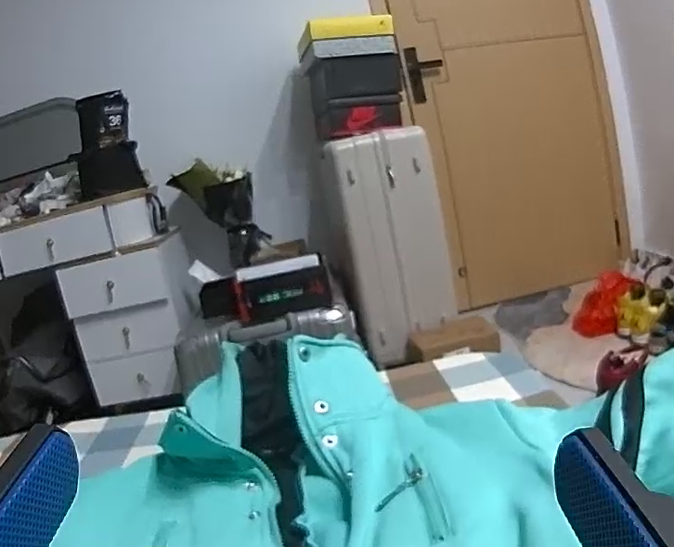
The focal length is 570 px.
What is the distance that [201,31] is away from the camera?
6.060 feet

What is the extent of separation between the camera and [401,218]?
5.198 feet

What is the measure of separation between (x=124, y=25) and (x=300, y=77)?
0.669 m

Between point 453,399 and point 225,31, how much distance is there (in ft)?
5.437

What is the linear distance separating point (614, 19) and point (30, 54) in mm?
2238

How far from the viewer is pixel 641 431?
35.8 centimetres

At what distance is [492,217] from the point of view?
2.067 metres

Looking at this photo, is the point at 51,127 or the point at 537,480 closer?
the point at 537,480

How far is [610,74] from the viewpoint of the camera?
6.491ft

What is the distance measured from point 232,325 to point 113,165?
23.96 inches

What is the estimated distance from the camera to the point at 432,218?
159.3 cm

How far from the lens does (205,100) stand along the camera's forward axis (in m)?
1.895

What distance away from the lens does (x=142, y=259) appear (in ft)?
5.065

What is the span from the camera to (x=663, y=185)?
1905 mm

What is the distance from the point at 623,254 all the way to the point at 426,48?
113.4cm

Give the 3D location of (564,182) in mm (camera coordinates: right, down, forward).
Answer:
(876, -345, 2065)

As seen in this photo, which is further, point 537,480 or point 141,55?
point 141,55

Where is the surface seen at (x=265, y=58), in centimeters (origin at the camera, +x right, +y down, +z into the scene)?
(-24.7, -74.5, 188.7)

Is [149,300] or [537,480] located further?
[149,300]

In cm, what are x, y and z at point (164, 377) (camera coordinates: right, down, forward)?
(-50.5, 31.0, 162.2)

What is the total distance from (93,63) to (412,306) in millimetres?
1391
